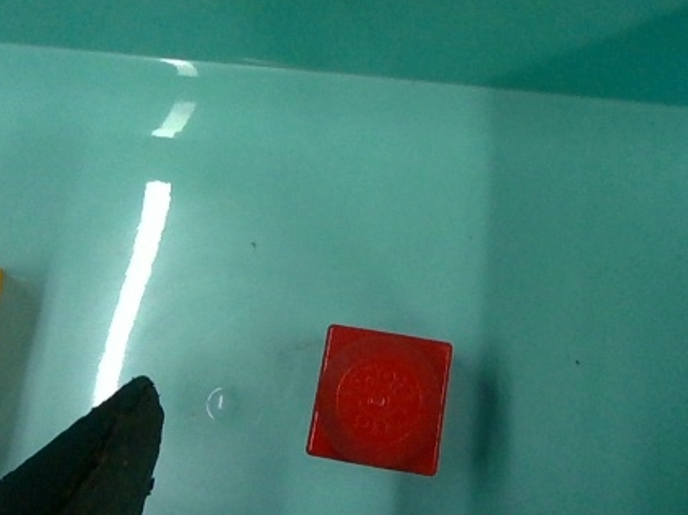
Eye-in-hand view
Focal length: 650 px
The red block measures 28 mm across.
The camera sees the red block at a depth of 138 mm.
